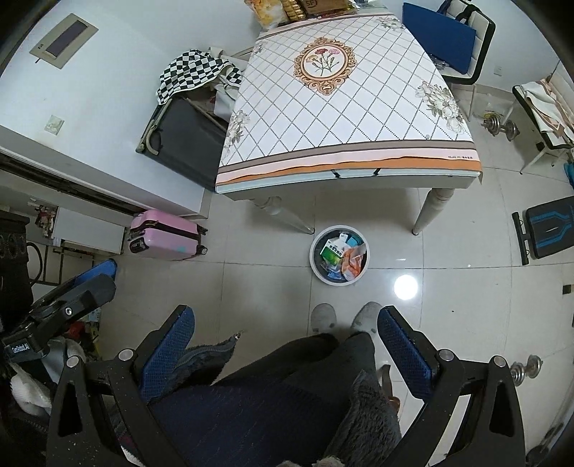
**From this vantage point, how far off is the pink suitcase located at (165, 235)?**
Close to 1130 mm.

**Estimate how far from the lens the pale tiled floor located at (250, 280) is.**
1276 mm, roughly.

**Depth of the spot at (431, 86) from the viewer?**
377 mm or so.

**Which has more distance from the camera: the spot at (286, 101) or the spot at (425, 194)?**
The spot at (425, 194) is the more distant one.

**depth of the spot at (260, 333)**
Roughly 1188 mm.

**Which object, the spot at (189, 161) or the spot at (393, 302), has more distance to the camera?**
I think the spot at (189, 161).

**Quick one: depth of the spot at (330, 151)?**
It's 459 mm away.

